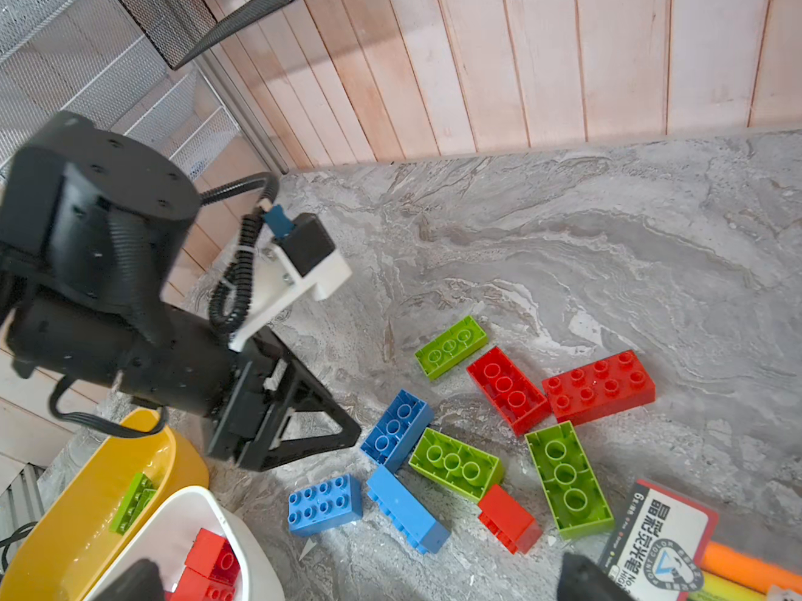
Rotate the picture so its right edge becomes the top. Is the blue brick at (418, 526) now above or below the green brick at (580, 510)?
Options: below | above
below

In the horizontal range covered by the green brick at (580, 510) and the blue brick at (418, 526), is the blue brick at (418, 526) at the right or left end?
Options: right | left
left

